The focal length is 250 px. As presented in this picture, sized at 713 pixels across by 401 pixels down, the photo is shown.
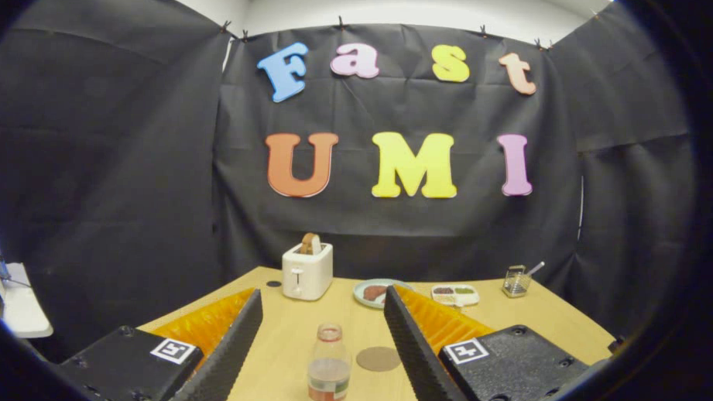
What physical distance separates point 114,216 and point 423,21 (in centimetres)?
192.9

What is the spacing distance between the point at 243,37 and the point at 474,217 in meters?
1.69

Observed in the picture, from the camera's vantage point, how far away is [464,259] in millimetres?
969

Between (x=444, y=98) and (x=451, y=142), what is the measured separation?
0.806 ft

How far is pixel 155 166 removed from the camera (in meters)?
0.75

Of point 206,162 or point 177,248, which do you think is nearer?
point 177,248

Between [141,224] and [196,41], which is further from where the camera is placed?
[196,41]

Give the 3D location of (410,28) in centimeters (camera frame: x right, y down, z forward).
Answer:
(34.2, -107.6, 107.0)

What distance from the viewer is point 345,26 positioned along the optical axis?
3.605 ft

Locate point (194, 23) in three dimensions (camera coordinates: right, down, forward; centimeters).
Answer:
(-79.7, -106.0, 78.6)

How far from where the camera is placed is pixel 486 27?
1.06m

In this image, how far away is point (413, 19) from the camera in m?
1.14

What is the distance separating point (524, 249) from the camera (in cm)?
95.9

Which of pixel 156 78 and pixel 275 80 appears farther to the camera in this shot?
pixel 275 80

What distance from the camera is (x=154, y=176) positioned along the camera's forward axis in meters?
0.74

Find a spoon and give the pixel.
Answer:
[536,268]

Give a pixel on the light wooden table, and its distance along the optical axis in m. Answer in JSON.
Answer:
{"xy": [286, 368], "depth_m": 0.387}

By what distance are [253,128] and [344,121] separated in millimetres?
414

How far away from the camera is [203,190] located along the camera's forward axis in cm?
95.3
